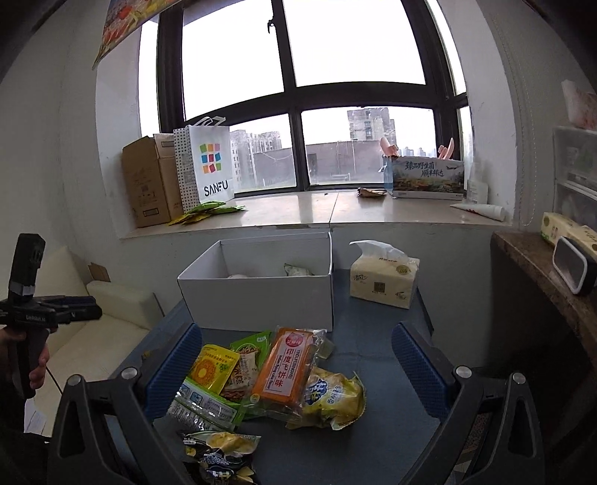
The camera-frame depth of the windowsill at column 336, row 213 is 25 in.
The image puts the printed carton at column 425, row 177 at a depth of 28 in.
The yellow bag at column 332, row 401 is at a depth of 9 in.
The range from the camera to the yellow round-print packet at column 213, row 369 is 11 in.
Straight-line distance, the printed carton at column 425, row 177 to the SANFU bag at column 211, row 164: 36 in.
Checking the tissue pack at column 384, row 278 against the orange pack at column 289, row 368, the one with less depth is the orange pack.
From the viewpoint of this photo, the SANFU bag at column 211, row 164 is 38 in away.
